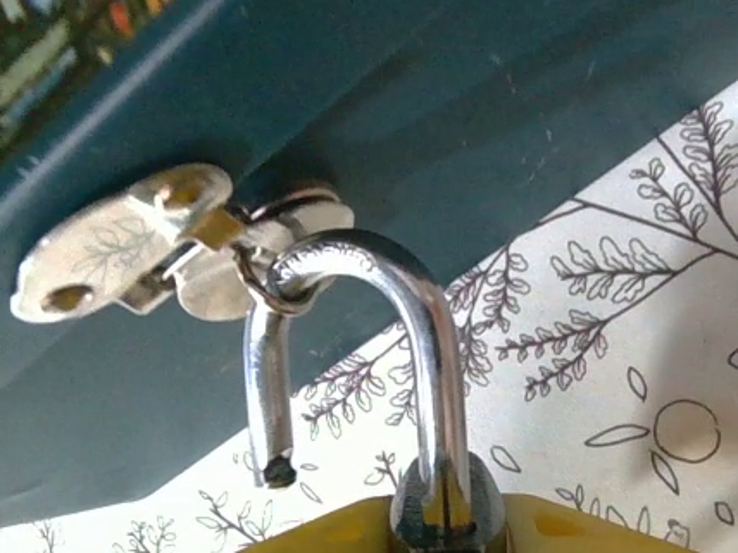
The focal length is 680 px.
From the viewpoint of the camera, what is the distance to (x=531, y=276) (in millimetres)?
107

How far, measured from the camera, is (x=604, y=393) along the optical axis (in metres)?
0.098

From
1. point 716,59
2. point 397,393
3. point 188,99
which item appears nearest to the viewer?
point 188,99

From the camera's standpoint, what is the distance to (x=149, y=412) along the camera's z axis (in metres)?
0.106

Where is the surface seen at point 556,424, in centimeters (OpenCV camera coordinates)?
(2.9, 2.3, 10.1)

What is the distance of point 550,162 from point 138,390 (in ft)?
0.215

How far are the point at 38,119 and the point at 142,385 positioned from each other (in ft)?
0.173

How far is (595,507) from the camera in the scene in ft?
0.317

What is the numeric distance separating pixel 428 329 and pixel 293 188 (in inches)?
0.78

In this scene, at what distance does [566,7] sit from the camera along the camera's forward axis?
0.211 ft

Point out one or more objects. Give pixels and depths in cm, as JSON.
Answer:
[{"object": "thin shackle", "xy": [435, 360], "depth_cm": 6.8}]

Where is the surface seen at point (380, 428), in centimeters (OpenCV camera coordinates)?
(0.2, 2.6, 11.7)

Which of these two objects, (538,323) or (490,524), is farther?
(538,323)

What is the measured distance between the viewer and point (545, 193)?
9.9 cm

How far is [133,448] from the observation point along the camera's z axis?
11.6cm

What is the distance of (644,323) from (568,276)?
0.045ft

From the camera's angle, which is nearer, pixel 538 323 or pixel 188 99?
pixel 188 99

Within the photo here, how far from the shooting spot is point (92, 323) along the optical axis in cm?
7.7
